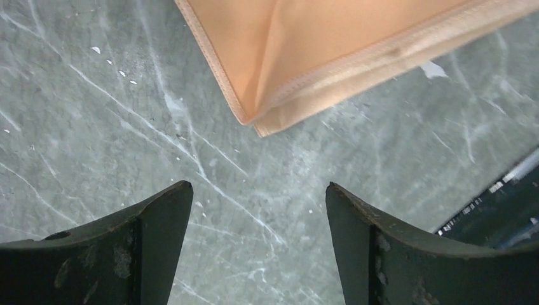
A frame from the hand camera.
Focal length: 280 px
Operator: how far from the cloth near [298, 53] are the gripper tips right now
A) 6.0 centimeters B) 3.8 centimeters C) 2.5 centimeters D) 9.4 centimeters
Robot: D)
